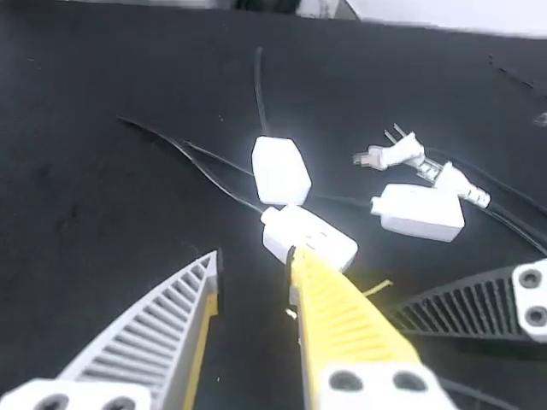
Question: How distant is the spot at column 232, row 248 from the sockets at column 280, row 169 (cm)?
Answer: 5.6 centimetres or so.

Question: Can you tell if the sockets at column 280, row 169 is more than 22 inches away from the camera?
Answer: Nope.

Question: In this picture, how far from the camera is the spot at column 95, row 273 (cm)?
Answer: 19.7 centimetres from the camera.

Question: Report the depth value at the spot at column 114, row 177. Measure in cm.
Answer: 23.8 centimetres from the camera.

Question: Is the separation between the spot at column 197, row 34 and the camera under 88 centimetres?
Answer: Yep.

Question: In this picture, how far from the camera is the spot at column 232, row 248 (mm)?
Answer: The depth is 221 millimetres.

